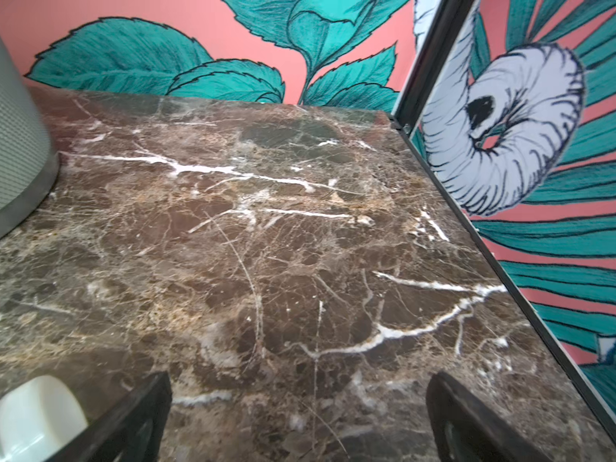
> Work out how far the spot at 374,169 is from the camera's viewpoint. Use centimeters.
31.1cm
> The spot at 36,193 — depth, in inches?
7.7in
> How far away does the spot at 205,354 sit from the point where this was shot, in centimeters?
15.5cm
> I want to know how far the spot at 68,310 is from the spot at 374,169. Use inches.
11.8in
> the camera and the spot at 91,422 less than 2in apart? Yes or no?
no
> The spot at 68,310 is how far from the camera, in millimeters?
156mm
